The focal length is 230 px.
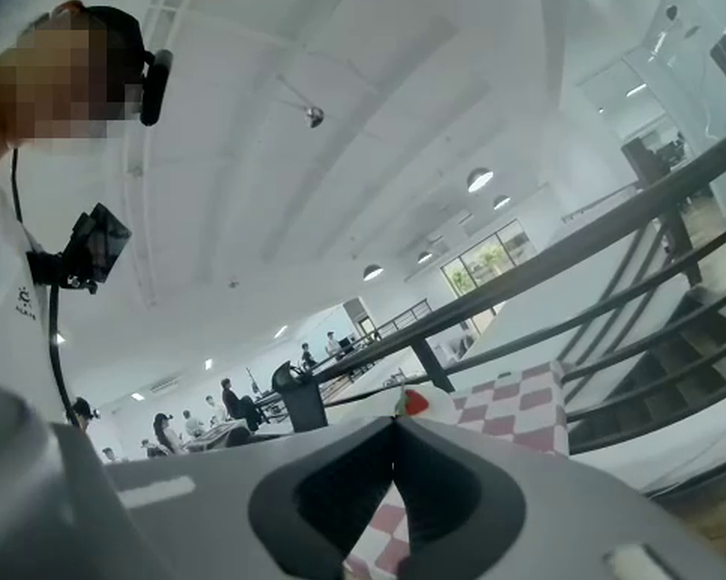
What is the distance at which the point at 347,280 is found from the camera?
20.329ft

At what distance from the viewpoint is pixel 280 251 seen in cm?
500.7

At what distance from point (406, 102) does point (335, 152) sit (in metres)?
1.363

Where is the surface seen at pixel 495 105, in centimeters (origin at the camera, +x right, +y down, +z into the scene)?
(236.2, -360.8, 329.1)

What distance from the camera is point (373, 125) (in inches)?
128.08

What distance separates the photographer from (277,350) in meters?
5.533

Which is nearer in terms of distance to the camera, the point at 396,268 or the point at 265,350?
the point at 265,350

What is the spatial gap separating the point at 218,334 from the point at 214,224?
2.566 metres

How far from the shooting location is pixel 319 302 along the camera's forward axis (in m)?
5.821

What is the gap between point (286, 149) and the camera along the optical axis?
9.959 feet

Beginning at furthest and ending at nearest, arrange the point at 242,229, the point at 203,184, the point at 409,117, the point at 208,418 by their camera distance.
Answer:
1. the point at 208,418
2. the point at 242,229
3. the point at 409,117
4. the point at 203,184

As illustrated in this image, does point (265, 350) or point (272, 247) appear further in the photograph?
point (265, 350)

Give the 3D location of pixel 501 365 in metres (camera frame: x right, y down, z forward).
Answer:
(1.500, 0.823, 2.121)

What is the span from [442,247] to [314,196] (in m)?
3.571

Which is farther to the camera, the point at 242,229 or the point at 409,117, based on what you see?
the point at 242,229

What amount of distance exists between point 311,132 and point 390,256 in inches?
155.76

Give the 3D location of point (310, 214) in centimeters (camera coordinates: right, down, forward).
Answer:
(-106.2, -151.2, 449.8)

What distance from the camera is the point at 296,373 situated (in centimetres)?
141.1

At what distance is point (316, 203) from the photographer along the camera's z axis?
169.84 inches

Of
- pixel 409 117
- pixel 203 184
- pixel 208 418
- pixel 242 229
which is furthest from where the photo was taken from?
pixel 208 418

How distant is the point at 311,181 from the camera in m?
3.793

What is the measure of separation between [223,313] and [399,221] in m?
4.767

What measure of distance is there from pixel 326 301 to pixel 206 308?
2822 millimetres
